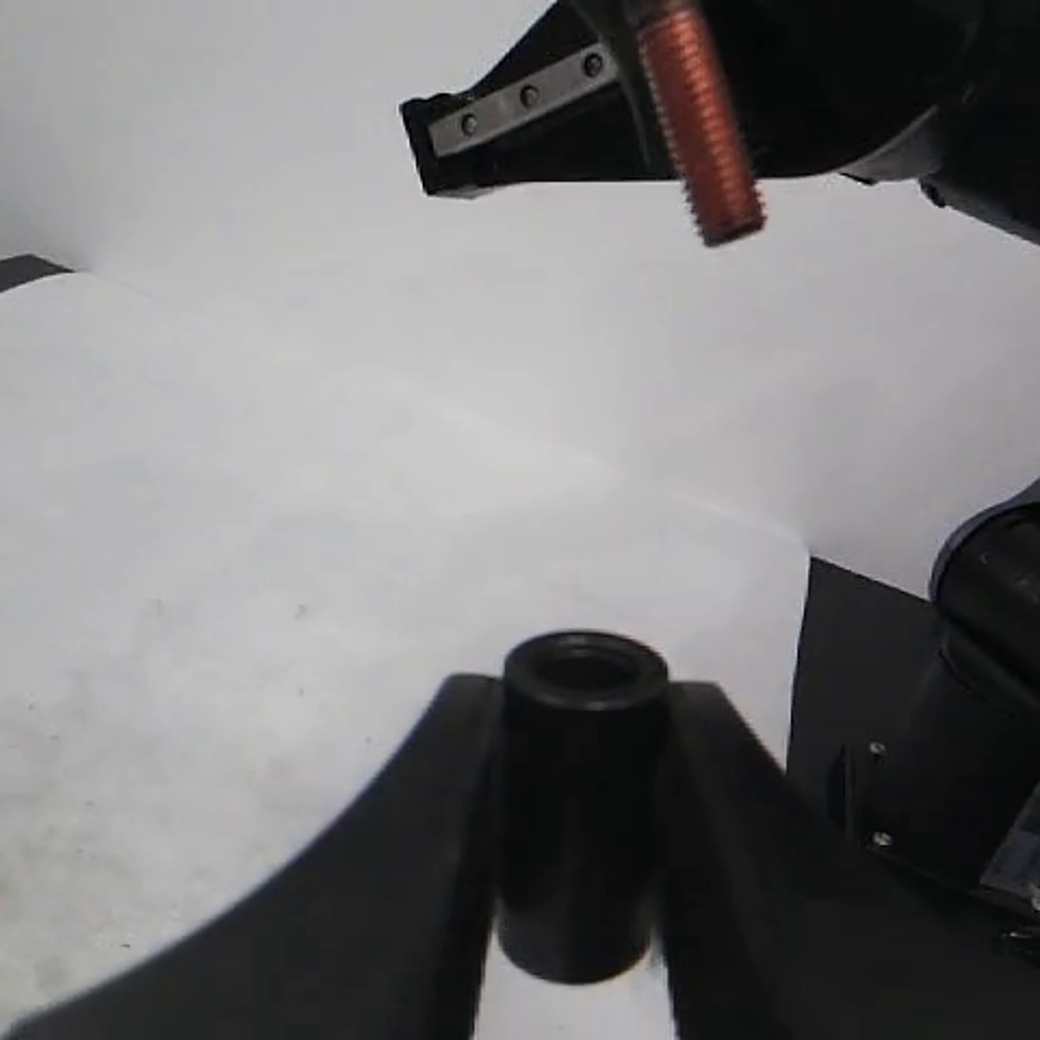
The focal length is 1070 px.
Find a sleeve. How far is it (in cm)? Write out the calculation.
Position in the image: (575, 835)
Opposite edges: (578, 985), (588, 632)
Size in pixels = √((588 − 578)² + (985 − 632)²) = 353 px
Real size ≈ 3.6 cm
Distance from the camera = focal length × real size / size in pixels = 1070 × 3.6 / 353 = 10.9 cm
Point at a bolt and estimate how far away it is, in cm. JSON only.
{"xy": [703, 131], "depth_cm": 12.8}
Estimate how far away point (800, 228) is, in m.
0.67
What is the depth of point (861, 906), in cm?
7.5
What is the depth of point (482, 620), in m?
0.56
